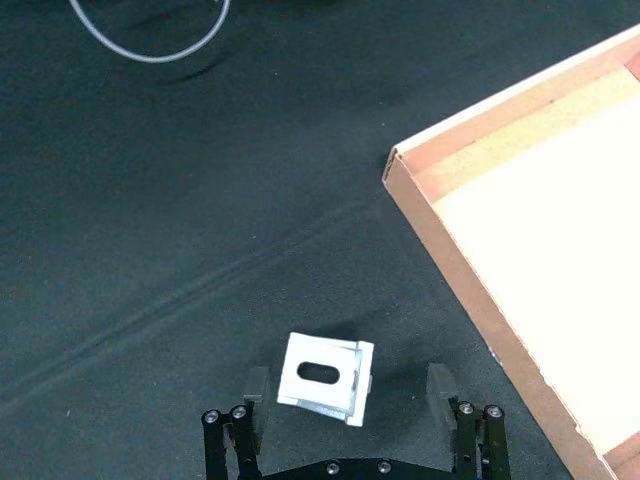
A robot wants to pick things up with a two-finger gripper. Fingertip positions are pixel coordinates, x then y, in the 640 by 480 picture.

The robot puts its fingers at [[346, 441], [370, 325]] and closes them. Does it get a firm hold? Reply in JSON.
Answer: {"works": true}

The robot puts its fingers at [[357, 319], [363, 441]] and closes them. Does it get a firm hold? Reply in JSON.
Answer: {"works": true}

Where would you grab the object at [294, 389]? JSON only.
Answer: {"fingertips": [[325, 443], [337, 316]]}

